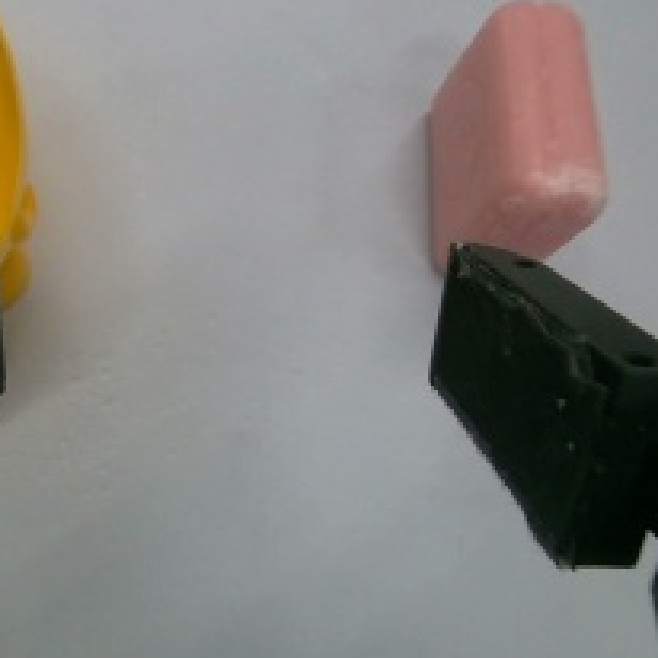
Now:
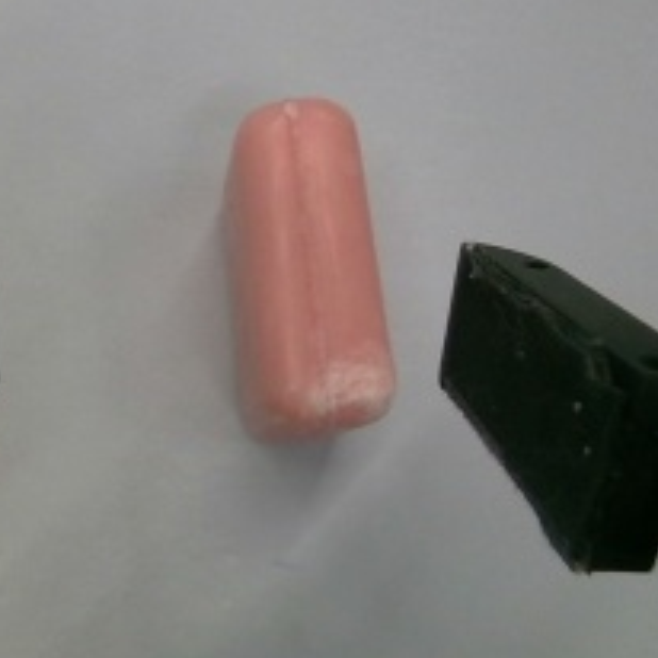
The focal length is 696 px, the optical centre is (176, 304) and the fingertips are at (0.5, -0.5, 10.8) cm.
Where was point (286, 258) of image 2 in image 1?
[527, 100]
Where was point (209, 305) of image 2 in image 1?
[407, 178]
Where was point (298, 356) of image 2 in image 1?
[539, 151]
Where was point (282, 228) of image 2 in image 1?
[521, 86]
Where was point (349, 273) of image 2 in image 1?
[579, 112]
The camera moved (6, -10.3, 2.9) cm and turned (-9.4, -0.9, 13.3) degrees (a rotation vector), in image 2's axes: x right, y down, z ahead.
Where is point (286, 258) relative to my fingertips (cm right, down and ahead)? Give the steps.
Same point in image 1: (527, 100)
Lens distortion: small
Corrected for the turn = (527, 100) rotated by (9.4, 0.9, -13.3) degrees = (493, -119)
Shift in y = -119 - 258 = -377 px
Pixels from centre = -119 - 304 = -423 px
Depth = (focal length * move down - pixels from centre * move ahead) / shift = (696 * (-10.3) - (-423) * 2.9) / (-377) = (-7168.8 - (-1226.7)) / (-377) = -5942.1 / (-377) = 15.8 cm
Right of the camera = (x - centre x) * depth / focal length = (286 - 176) * 15.8 / 696 = 2.5 cm
Down from the camera = (y - centre y) * depth / focal length = (258 - 304) * 15.8 / 696 = -1.0 cm
From the fingertips = (right, down, depth) - fingertips = (2.5, -1.0, 15.8) - (0.5, -0.5, 10.8) = (2.0, -0.5, 5.0) cm
If I closed now, would that point be between the fingertips? no
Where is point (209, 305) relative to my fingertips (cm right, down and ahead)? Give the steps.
Same point in image 1: (407, 178)
Lens distortion: small
Corrected for the turn = (407, 178) rotated by (9.4, 0.9, -13.3) degrees = (380, 0)
Shift in y = 0 - 305 = -305 px
Pixels from centre = 0 - 304 = -304 px
Depth = (focal length * move down - pixels from centre * move ahead) / shift = (696 * (-10.3) - (-304) * 2.9) / (-305) = (-7168.8 - (-881.6)) / (-305) = -6287.2 / (-305) = 20.6 cm
Right of the camera = (x - centre x) * depth / focal length = (209 - 176) * 20.6 / 696 = 1.0 cm
Down from the camera = (y - centre y) * depth / focal length = (305 - 304) * 20.6 / 696 = 0.0 cm
From the fingertips = (right, down, depth) - fingertips = (1.0, 0.0, 20.6) - (0.5, -0.5, 10.8) = (0.5, 0.5, 9.8) cm
If I closed now, would that point be between the fingertips? no
